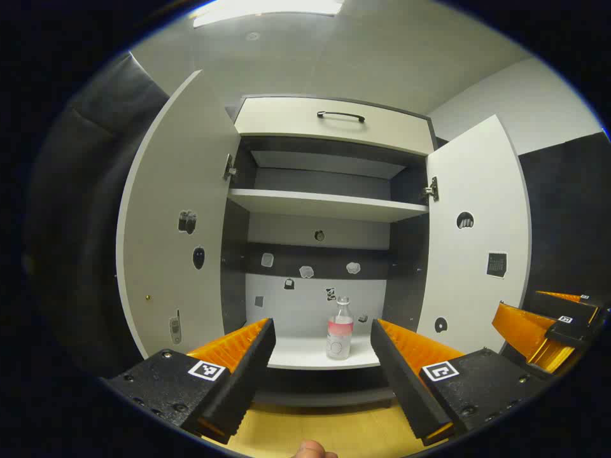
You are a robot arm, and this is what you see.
The pink label at x=340, y=329 vs the spot at x=430, y=359: how much deeper into the scene is the first?
31.8 centimetres
Estimate the distance that separates the spot at x=496, y=287 and the pink label at x=340, y=329.
32.6 centimetres
How long would a straight line from the spot at x=430, y=359 to the spot at x=400, y=152 be?
48.2 centimetres
